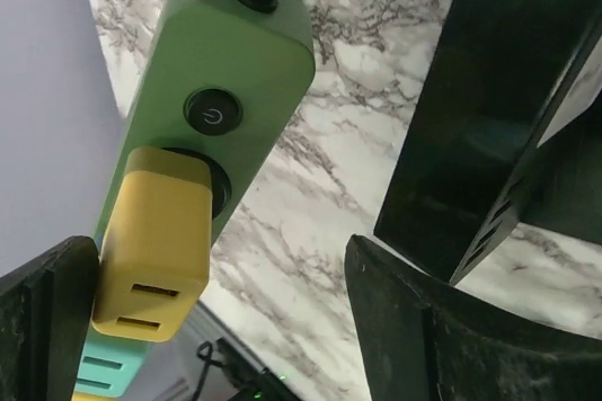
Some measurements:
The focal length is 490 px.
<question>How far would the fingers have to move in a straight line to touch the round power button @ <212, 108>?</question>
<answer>Looks like 44 millimetres.</answer>
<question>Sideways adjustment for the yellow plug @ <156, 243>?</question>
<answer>Something like 15 millimetres left.</answer>
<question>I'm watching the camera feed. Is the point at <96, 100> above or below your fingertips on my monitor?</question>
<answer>The point at <96, 100> appears above the fingertips in the picture.</answer>
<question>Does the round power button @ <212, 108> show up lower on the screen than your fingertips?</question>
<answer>No.</answer>
